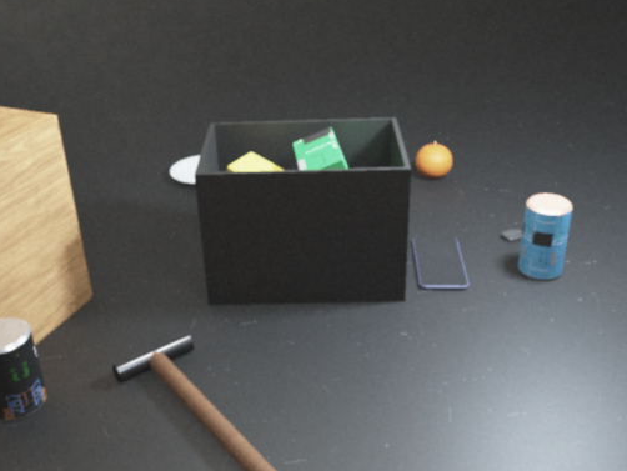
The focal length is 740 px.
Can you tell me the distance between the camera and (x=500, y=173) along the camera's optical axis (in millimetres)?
1524

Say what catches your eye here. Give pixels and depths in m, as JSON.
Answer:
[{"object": "phone", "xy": [439, 264], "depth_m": 1.208}, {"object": "hammer", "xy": [201, 407], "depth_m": 0.900}, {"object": "can", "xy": [545, 236], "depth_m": 1.134}]

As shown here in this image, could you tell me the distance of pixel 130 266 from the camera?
1.237 meters

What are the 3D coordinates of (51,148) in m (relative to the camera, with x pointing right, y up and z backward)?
(-0.362, 0.121, -1.015)

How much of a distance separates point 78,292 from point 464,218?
27.04 inches

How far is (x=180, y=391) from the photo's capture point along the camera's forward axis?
0.931 metres

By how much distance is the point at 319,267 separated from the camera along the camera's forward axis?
1.101 metres

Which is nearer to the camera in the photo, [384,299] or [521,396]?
[521,396]

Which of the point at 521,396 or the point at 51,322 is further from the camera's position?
the point at 51,322

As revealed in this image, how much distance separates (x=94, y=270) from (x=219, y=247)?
0.897 feet

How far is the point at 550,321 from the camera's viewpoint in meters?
1.081

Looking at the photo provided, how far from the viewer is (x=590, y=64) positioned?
2.145m

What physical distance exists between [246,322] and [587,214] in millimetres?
674

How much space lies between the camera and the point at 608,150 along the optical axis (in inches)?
63.35

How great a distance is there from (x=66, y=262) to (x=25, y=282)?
84mm

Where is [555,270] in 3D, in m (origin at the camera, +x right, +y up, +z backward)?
(0.375, -0.054, -1.165)

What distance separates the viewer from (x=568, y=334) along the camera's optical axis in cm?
105.5
